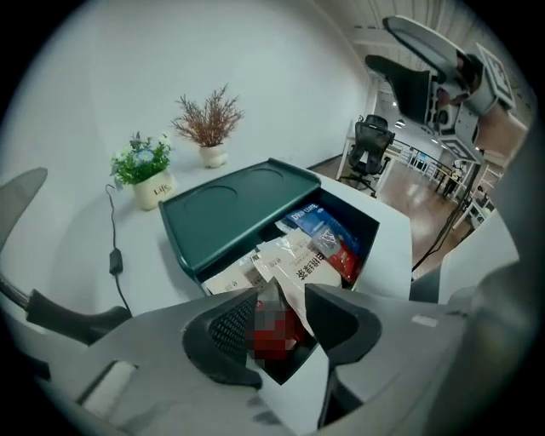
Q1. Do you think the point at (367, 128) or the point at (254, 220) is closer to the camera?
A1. The point at (254, 220) is the nearer one.

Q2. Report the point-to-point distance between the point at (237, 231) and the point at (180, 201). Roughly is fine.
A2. ~12 centimeters

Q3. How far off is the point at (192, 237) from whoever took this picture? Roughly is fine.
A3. It's roughly 13 centimeters from the lens.

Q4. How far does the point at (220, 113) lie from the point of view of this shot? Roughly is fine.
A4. Somewhere near 33 centimeters.

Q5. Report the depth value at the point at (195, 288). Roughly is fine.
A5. Looks like 15 centimeters.

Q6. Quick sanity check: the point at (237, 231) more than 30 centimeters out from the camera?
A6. no

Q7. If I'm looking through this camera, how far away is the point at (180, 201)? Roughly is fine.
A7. I'd estimate 17 centimeters.

